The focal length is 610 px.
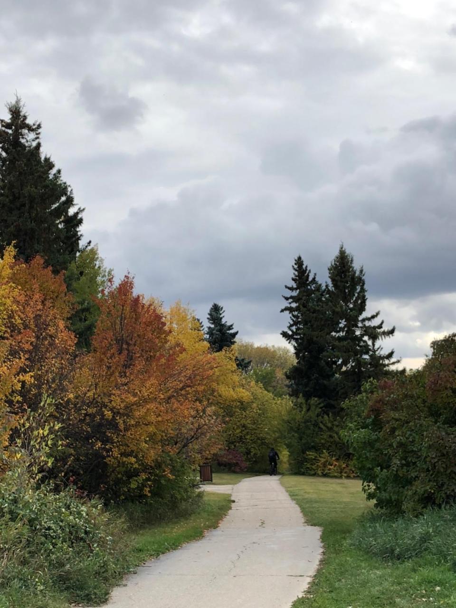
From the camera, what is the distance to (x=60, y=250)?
1325 inches

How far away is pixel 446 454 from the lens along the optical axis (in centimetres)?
1080

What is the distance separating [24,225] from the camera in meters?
29.9

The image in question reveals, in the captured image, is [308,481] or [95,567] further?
[308,481]

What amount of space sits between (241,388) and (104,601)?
37585mm

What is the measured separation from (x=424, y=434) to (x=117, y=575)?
5904 mm

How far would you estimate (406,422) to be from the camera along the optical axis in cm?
1216

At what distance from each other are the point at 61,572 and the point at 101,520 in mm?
1745

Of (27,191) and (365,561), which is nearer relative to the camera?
(365,561)

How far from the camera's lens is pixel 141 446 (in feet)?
46.3

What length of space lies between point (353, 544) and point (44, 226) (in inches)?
956

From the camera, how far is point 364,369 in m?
38.9

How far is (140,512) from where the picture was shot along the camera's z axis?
49.8ft

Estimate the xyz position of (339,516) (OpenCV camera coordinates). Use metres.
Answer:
(3.01, 5.73, 16.55)

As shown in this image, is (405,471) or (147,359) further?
(147,359)

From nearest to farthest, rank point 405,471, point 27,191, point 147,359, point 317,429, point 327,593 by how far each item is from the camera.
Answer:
point 327,593 → point 405,471 → point 147,359 → point 27,191 → point 317,429

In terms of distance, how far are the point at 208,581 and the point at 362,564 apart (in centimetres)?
226

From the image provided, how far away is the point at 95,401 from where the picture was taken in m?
14.3

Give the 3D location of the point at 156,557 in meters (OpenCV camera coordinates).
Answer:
(-1.23, 4.41, 10.63)

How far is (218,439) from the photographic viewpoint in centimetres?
2320

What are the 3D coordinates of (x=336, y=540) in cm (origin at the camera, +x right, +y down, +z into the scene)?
(212, 464, 1200)

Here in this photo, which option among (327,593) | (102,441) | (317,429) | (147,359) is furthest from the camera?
(317,429)

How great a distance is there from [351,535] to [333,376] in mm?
30369
